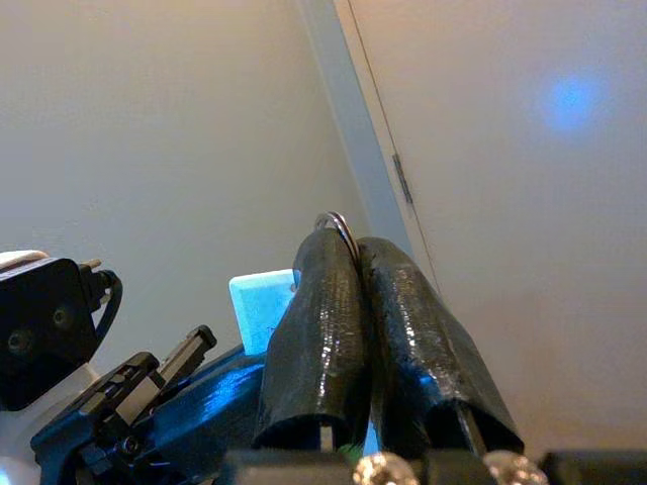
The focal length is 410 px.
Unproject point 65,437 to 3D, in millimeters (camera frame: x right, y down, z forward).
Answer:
(-76, 58, 120)

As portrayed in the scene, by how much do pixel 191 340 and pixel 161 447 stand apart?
0.065 m

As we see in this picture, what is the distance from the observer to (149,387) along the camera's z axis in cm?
13.8

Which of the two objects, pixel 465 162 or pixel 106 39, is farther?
pixel 465 162

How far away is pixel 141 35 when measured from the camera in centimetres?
66.7

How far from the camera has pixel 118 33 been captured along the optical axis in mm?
646

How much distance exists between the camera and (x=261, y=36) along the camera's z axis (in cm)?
82.4

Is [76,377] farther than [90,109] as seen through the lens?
No

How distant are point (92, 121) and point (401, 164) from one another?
60.7cm

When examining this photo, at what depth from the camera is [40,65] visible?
57.2 cm

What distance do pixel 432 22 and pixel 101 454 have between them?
890 mm

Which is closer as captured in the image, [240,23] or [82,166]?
[82,166]

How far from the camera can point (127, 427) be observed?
123mm

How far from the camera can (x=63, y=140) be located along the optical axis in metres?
0.576

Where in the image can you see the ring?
(334, 221)

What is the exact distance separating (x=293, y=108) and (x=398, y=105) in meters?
0.232

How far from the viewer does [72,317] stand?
146 millimetres

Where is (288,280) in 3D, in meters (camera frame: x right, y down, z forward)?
(-0.010, 0.012, 0.114)
